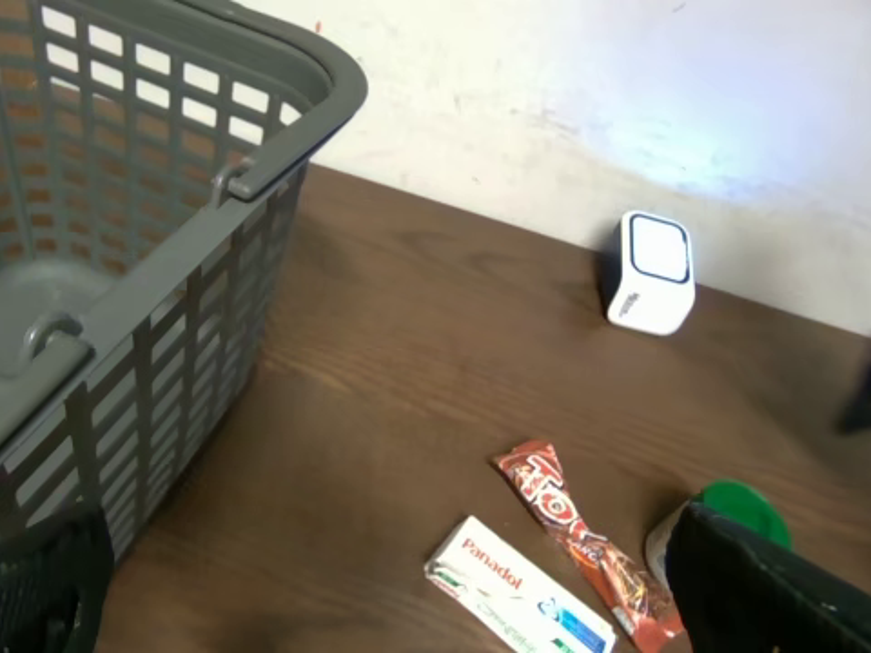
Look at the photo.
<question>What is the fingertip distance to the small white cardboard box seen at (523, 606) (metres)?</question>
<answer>The small white cardboard box seen at (523, 606) is 0.353 m away.</answer>
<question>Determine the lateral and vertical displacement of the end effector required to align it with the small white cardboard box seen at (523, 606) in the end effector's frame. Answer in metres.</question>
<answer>In the gripper's own frame, pointing the fingers straight at the small white cardboard box seen at (523, 606) calls for a shift of 0.094 m to the right and 0.273 m down.</answer>
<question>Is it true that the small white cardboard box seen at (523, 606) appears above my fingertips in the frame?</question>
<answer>No.</answer>
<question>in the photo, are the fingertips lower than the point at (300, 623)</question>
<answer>No.</answer>
